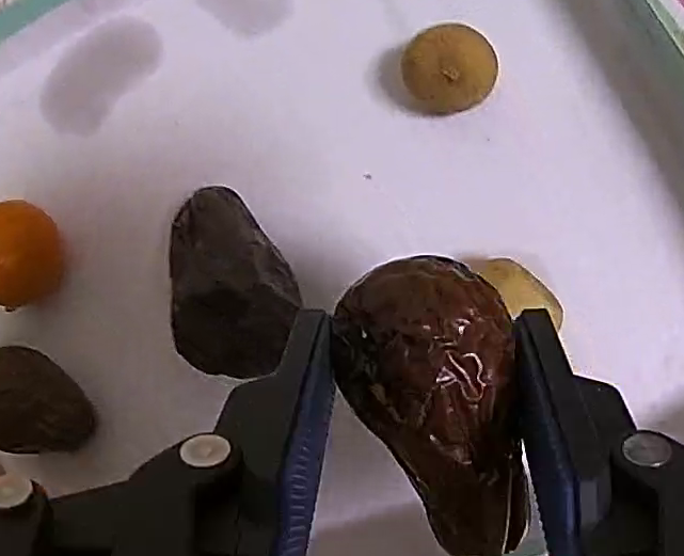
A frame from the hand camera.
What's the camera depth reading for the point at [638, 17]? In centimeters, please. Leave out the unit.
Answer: 15.3
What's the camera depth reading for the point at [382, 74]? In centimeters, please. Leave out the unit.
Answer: 19.5
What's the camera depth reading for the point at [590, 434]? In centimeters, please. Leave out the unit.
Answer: 8.1
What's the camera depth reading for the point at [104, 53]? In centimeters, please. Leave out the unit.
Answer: 23.5
